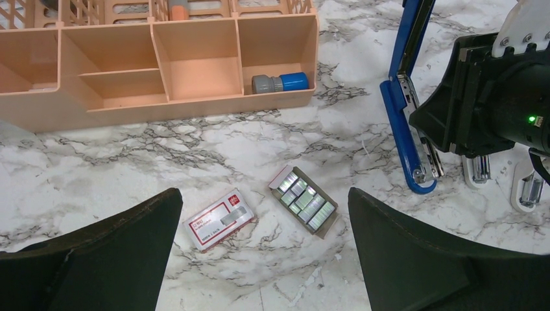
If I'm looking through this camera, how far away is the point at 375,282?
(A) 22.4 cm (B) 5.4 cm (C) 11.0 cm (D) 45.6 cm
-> (C)
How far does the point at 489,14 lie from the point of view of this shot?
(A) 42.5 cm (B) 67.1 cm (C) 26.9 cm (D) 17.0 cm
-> (A)
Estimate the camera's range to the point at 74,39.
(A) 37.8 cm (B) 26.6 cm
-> (B)
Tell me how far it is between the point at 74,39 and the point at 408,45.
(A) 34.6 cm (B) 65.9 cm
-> (A)
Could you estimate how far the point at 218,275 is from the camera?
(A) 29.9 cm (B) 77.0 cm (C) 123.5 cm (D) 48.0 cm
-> (A)
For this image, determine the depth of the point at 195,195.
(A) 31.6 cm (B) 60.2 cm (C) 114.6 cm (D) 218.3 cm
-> (A)
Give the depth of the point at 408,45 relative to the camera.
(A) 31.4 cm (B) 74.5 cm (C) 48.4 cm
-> (A)
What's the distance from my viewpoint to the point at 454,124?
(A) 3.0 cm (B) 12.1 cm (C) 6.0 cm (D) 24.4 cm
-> (D)
